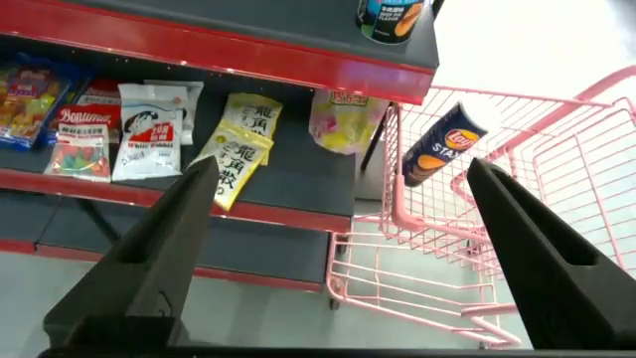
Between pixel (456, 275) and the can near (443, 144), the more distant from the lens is pixel (456, 275).
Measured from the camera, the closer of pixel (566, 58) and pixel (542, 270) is pixel (542, 270).
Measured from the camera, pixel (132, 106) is 69.6 cm away.
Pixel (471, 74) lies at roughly 181.3 cm from the camera.
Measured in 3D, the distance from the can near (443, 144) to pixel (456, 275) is 82.5 cm.
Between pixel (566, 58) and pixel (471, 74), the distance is 71.5 cm.
